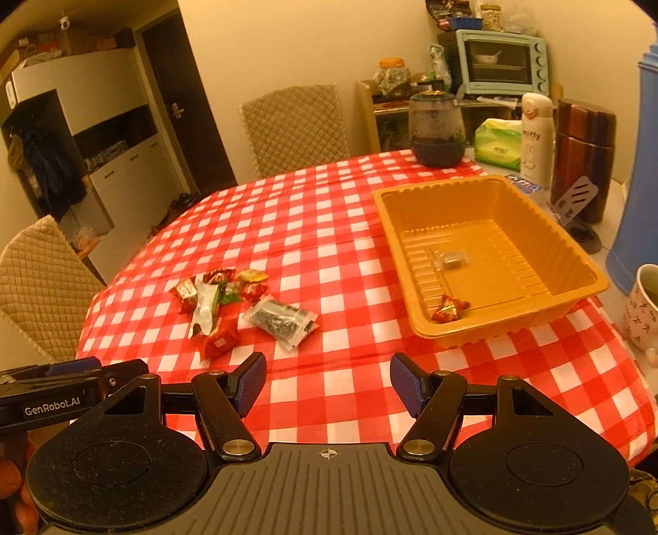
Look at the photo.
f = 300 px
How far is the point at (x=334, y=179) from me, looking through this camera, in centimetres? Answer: That's 66.8 cm.
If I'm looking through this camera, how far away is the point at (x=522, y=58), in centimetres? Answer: Its depth is about 84.8 cm.
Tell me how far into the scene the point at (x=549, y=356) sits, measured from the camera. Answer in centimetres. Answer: Its depth is about 24.2 cm.
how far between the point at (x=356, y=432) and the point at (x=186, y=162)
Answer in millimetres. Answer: roughly 3485 mm
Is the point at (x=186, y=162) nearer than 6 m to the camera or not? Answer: yes
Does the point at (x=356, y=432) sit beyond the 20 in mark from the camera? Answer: no
